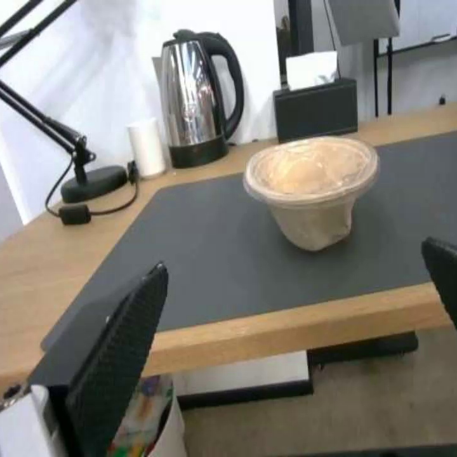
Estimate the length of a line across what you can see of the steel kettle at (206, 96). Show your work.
Actual size ≈ 19.6 cm
Edge pixels: (162, 100), (243, 93)
Size in the image = √((243 - 162)² + (100 - 93)²) = 81 px
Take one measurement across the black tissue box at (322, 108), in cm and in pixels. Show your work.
Actual size ≈ 19.6 cm
Edge pixels: (275, 115), (357, 104)
Size in the image = √((357 - 275)² + (115 - 104)²) = 83 px
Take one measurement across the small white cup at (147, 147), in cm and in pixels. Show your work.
Actual size ≈ 6.3 cm
Edge pixels: (133, 151), (161, 145)
Size in the image = √((161 - 133)² + (151 - 145)²) = 29 px
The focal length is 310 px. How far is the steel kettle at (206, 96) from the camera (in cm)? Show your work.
Depth = focal length · actual size / size in the image = 310 · 19.6 / 81 = 75.0 cm
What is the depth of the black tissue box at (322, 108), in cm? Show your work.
Depth = focal length · actual size / size in the image = 310 · 19.6 / 83 = 73.2 cm
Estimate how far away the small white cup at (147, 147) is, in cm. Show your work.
Depth = focal length · actual size / size in the image = 310 · 6.3 / 29 = 67.3 cm
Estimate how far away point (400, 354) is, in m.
1.35
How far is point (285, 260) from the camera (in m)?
0.34
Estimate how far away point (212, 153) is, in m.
0.75
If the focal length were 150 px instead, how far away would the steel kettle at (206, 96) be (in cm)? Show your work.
Depth = focal length · actual size / size in the image = 150 · 19.6 / 81 = 36.3 cm
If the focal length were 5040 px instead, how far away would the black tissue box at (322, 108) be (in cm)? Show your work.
Depth = focal length · actual size / size in the image = 5040 · 19.6 / 83 = 1190.2 cm
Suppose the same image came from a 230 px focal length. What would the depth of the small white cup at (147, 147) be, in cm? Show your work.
Depth = focal length · actual size / size in the image = 230 · 6.3 / 29 = 50.0 cm
